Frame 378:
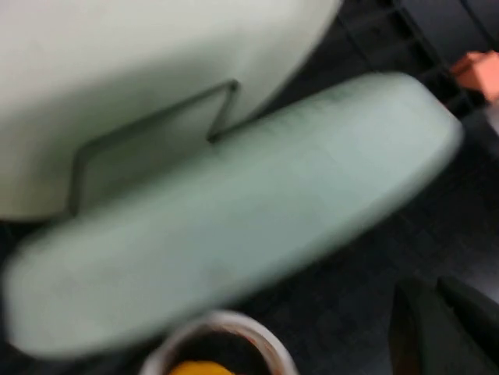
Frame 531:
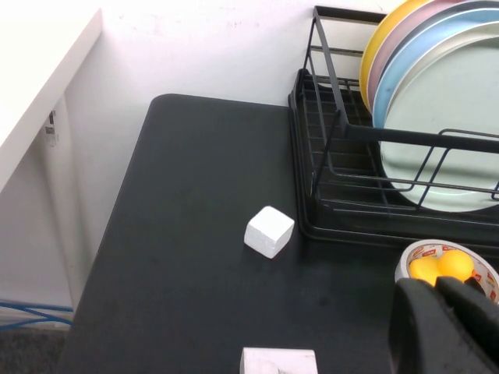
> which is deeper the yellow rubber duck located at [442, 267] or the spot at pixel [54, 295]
the spot at pixel [54, 295]
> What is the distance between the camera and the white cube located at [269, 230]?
45.2cm
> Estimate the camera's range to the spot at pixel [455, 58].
47.5cm
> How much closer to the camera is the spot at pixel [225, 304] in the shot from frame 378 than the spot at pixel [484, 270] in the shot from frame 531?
13.9cm
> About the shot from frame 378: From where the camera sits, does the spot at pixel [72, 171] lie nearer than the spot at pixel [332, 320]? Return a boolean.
true
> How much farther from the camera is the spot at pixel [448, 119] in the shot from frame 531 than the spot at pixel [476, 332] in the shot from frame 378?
42.3cm
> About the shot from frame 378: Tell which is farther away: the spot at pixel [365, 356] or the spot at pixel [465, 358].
the spot at pixel [365, 356]
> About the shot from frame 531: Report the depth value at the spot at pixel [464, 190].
53.7cm
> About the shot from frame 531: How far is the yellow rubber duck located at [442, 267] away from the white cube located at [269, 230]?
16.3cm
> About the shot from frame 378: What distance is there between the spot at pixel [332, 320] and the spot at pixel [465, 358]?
25.9cm
